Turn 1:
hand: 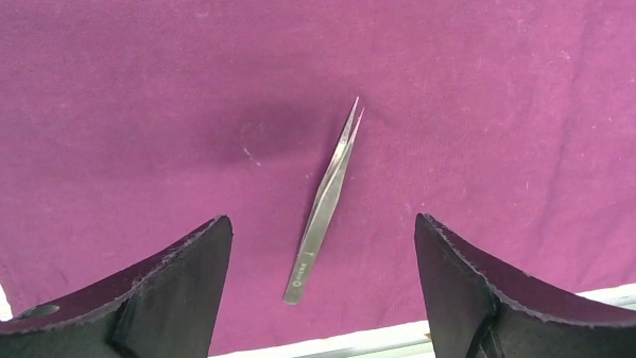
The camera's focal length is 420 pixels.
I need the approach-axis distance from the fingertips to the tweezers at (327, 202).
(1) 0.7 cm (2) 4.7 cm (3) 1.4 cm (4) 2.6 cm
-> (2)
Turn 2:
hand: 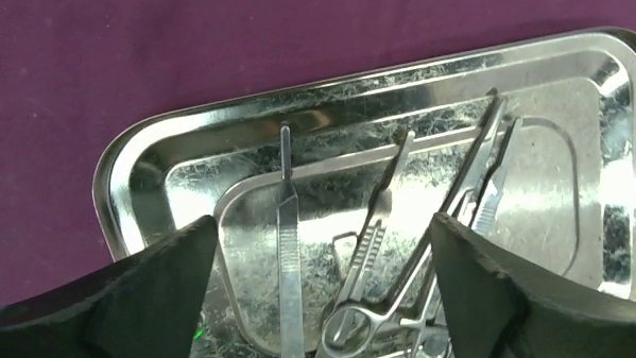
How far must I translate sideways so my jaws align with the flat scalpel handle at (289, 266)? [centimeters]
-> 1.8 cm to the left.
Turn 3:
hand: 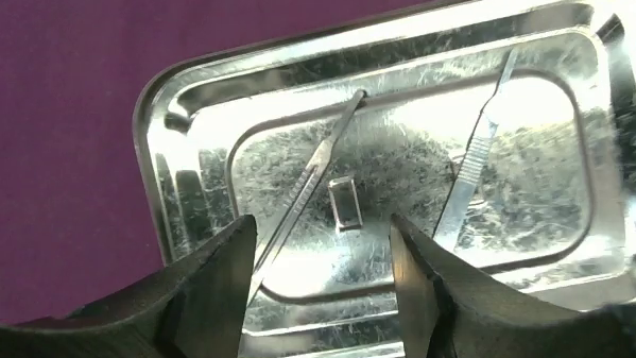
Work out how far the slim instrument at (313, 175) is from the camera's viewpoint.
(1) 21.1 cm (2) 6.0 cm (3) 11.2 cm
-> (1)
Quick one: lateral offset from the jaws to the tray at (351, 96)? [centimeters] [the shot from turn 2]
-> 1.0 cm to the right.
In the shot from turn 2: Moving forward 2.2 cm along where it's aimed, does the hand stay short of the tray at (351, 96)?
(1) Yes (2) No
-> (1)
